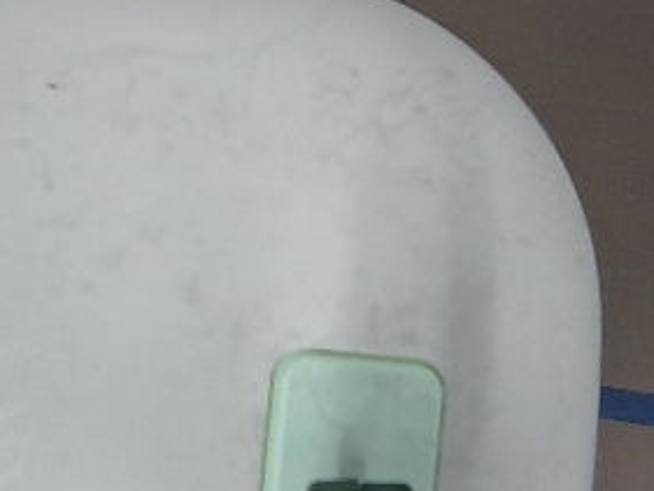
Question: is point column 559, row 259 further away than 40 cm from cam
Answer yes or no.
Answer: No

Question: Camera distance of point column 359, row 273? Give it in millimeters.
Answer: 162 mm

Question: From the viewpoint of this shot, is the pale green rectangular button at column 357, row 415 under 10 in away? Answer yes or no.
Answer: Yes

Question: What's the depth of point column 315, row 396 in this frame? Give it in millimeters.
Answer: 163 mm

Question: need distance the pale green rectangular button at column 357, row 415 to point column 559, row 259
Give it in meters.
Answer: 0.039 m

